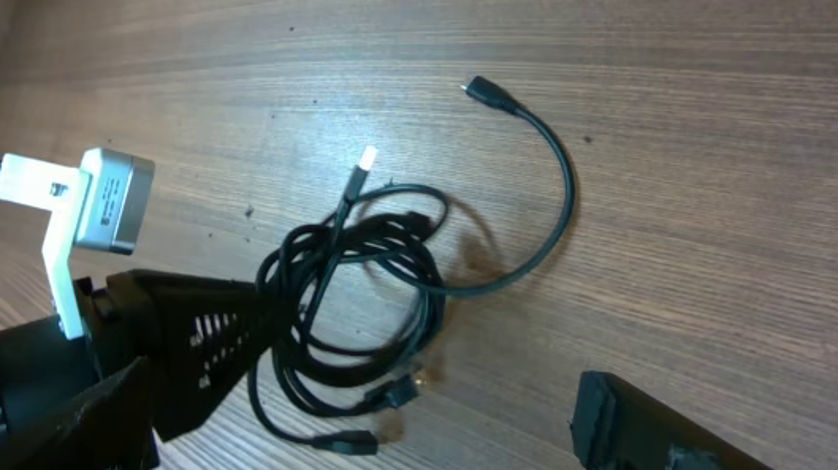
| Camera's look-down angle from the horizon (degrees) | 63 |
